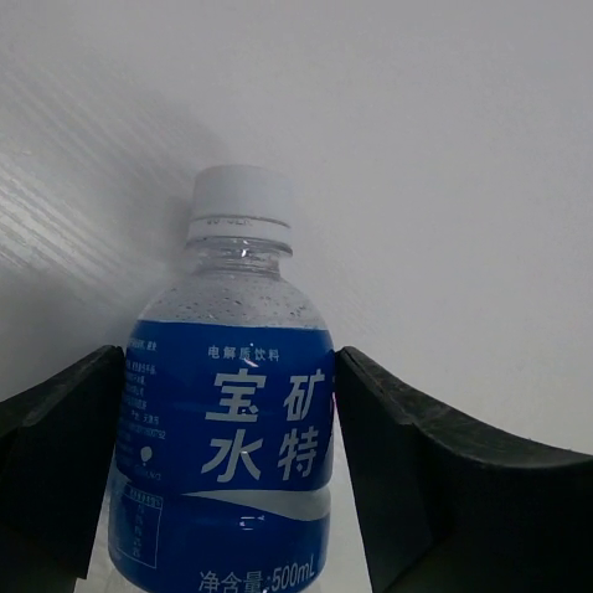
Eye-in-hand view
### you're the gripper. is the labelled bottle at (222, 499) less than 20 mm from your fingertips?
No

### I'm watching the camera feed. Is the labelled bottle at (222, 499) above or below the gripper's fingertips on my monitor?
Below

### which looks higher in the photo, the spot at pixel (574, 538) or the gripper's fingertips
The gripper's fingertips

